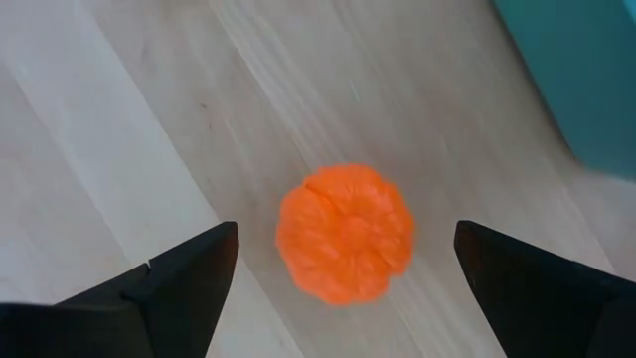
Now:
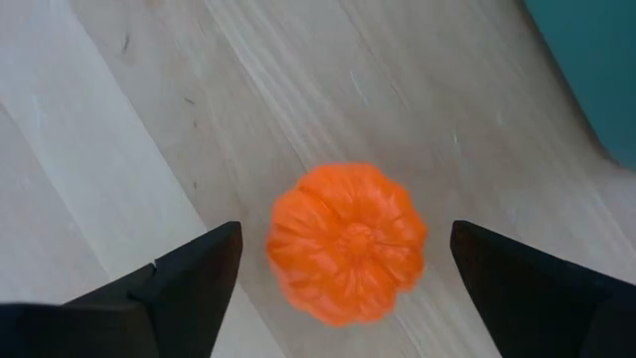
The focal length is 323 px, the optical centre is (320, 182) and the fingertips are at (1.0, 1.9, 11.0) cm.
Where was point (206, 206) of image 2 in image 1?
[219, 200]
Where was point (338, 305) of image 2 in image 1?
[339, 287]
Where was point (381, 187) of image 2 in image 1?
[376, 186]
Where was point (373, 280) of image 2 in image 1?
[369, 266]
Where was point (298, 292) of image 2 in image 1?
[304, 277]
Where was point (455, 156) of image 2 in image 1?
[441, 156]
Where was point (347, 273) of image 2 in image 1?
[347, 260]
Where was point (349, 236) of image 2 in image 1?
[349, 228]
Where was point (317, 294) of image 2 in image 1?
[321, 278]
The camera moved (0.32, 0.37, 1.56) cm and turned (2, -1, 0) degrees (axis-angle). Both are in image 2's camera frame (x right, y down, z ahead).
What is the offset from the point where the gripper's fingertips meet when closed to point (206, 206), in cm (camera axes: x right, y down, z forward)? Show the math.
Same point in image 1: (219, 200)
Lens distortion: small
With the camera's turn undone = (219, 200) rotated by (-2, 1, 0) degrees = (225, 211)
Parallax in x = 225 - 206 = 19 px
Pixels from centre = 225 - 320 = -95 px
Depth = (focal length × move right - pixels from centre × move ahead) / parallax = (323 × 0.32 - (-95) × 1.56) / 19 = (103.36 - (-148.2)) / 19 = 251.56 / 19 = 13.2 cm
Right of the camera = (x - centre x) × depth / focal length = (206 - 320) × 13.2 / 323 = -4.7 cm
Down from the camera = (y - centre y) × depth / focal length = (206 - 182) × 13.2 / 323 = 1.0 cm
From the fingertips = (right, down, depth) - fingertips = (-4.7, 1.0, 13.2) - (1.0, 1.9, 11.0) = (-5.7, -0.9, 2.2) cm
Would closing now pinch that exact spot? no
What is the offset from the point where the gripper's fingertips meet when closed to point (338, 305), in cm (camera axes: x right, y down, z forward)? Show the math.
Same point in image 1: (339, 287)
Lens distortion: small
With the camera's turn undone = (339, 287) rotated by (-2, 1, 0) degrees = (345, 300)
Parallax in x = 345 - 338 = 7 px, too small to triangulate
Depth ≈ 9.6 cm
Right of the camera = (x - centre x) × depth / focal length = (338 - 320) × 9.6 / 323 = 0.5 cm
Down from the camera = (y - centre y) × depth / focal length = (305 - 182) × 9.6 / 323 = 3.7 cm
From the fingertips = (right, down, depth) - fingertips = (0.5, 3.7, 9.6) - (1.0, 1.9, 11.0) = (-0.5, 1.8, -1.4) cm
Would closing now pinch that exact spot? maybe
